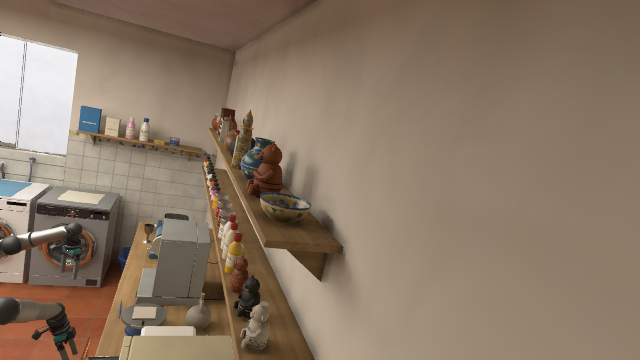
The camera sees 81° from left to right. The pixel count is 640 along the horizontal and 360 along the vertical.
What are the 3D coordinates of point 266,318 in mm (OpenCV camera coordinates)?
(-150, 389, 1055)

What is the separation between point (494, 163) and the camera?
58.9 centimetres

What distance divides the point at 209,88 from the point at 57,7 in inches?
61.18

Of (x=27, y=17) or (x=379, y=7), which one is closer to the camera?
(x=379, y=7)

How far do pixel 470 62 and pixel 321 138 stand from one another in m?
0.693

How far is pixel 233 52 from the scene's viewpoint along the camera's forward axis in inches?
166.23

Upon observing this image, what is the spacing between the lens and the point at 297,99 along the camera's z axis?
1.659 m

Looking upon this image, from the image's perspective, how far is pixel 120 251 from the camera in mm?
4329

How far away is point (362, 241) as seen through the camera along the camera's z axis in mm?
935

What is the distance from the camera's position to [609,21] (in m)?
0.458

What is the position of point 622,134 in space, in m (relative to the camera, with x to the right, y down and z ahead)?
(0.343, -0.052, 0.425)

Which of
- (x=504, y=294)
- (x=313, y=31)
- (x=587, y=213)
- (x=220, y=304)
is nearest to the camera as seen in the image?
(x=587, y=213)

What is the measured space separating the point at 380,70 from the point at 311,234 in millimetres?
484

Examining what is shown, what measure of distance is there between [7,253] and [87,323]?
1864 millimetres

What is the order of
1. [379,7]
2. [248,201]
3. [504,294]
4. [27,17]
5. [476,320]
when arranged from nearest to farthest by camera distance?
[504,294], [476,320], [379,7], [248,201], [27,17]

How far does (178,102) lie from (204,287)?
7.857 ft

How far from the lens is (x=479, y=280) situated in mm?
581

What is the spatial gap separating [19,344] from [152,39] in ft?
9.756

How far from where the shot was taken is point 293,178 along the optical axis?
153.9 cm

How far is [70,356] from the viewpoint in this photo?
284.2 cm

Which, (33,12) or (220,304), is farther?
(33,12)

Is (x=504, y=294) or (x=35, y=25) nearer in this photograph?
(x=504, y=294)

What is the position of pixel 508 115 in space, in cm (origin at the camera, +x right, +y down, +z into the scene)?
(29.0, -9.9, 57.8)
